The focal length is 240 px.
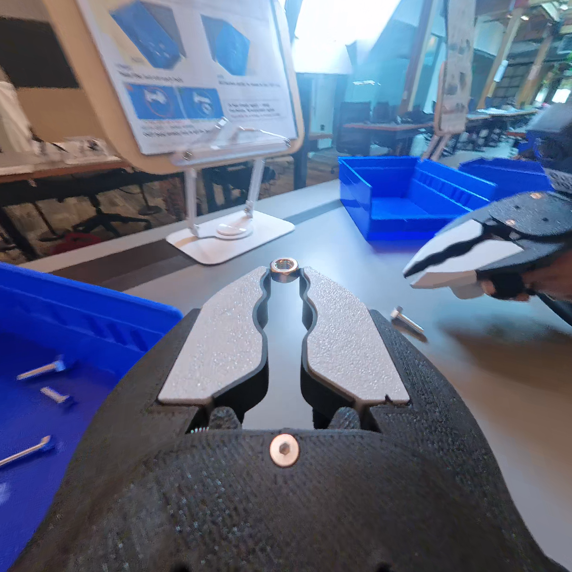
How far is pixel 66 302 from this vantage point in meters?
0.199

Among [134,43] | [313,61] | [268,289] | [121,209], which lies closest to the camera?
[268,289]

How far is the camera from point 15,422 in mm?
198

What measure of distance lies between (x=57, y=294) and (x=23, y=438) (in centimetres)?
11.5

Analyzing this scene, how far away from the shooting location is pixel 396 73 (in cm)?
488.1

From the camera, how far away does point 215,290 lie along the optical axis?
0.347 metres

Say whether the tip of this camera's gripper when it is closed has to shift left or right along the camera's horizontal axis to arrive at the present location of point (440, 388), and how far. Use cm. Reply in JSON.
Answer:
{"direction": "right", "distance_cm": 4.3}

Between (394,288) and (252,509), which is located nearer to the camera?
(252,509)

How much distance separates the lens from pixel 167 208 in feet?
8.667

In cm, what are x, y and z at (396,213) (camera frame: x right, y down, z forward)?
(26.5, -17.3, 57.4)

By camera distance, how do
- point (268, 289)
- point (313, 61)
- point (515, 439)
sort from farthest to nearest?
1. point (313, 61)
2. point (515, 439)
3. point (268, 289)

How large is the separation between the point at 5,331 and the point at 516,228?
1.784 ft

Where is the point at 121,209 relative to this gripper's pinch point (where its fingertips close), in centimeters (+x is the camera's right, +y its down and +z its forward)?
(-190.8, -88.2, 264.3)

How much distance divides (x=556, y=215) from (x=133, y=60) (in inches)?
18.22

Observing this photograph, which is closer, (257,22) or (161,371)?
(161,371)

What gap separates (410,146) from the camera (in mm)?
3545

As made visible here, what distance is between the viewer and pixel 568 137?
0.560ft

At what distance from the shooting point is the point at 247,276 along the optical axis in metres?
0.116

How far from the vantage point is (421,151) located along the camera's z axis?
444.8cm

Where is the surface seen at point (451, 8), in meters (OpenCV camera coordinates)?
(0.569, -0.954, 0.826)

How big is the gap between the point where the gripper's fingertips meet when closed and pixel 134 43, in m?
0.343

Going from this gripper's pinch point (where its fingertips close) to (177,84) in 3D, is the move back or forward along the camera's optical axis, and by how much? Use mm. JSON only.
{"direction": "forward", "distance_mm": 165}

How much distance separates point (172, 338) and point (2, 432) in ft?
0.787

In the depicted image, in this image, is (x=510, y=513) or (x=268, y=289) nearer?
(x=510, y=513)

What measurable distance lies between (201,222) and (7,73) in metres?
1.271

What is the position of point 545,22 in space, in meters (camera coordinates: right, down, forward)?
(5.022, -5.097, 4.647)

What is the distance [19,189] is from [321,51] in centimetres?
146.8
